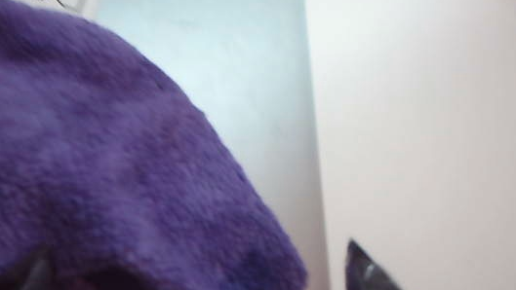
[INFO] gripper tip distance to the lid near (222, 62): 16 centimeters
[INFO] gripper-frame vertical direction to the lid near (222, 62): down
